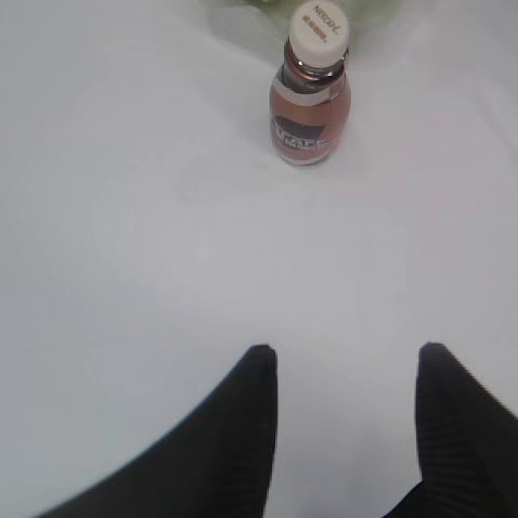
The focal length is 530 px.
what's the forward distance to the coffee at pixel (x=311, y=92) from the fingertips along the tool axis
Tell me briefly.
Estimated 23.5 centimetres.

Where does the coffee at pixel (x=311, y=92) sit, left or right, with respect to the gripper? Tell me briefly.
Going by the photo, left.

